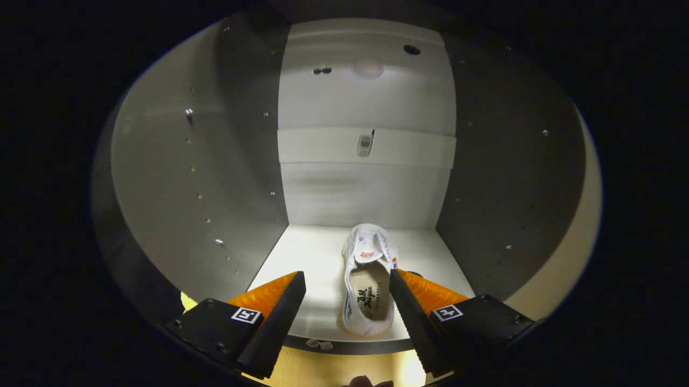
Q1. Give me the range from the camera to the white shelf floor. Use cm.
A1. 28.7 centimetres.

Q2. From the camera, how far is the spot at (492,168) in cm?
A2. Approximately 18.4 centimetres.

